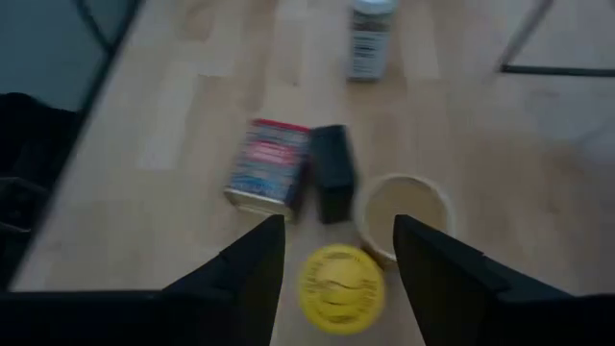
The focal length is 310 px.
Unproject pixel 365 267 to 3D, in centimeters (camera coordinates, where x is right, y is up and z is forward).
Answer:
(3.1, -5.2, 17.5)

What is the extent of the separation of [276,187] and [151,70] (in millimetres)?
267

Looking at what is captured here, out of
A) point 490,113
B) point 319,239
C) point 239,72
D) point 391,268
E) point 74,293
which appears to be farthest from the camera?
point 239,72

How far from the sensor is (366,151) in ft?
1.101

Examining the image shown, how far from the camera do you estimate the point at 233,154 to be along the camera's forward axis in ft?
1.117

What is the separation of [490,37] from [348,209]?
32.1cm

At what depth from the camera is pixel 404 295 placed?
0.884ft

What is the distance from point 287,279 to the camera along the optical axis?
279 mm

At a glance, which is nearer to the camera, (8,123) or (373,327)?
(373,327)

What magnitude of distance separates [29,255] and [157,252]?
0.125 m

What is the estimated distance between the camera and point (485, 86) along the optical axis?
1.213 ft

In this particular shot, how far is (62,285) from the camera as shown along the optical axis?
0.283 m

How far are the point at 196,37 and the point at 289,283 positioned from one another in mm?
352

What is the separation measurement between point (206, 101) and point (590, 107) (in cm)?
44.3

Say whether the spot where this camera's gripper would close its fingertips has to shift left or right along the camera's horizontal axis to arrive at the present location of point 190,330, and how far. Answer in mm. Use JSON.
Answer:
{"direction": "left", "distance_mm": 26}

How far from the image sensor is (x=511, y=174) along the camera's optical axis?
0.317m

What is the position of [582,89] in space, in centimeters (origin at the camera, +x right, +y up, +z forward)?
(31.9, 9.9, 36.2)

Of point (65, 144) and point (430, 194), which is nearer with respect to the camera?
point (430, 194)

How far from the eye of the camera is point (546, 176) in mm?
314

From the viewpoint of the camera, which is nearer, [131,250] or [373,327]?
[373,327]

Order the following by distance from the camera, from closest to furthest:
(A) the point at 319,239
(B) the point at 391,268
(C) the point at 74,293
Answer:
(C) the point at 74,293
(B) the point at 391,268
(A) the point at 319,239

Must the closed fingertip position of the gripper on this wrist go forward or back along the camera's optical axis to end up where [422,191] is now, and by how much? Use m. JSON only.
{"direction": "forward", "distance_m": 0.086}

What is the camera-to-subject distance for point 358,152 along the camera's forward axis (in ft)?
1.100

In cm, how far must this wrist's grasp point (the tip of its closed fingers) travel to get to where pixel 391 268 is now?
9.2

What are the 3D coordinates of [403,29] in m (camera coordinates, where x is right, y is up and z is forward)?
(0.126, 0.196, 0.420)

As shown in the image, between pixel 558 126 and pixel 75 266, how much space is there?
51.6 centimetres

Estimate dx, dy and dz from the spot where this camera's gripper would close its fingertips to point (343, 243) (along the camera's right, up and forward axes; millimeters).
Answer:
(21, -46, 183)
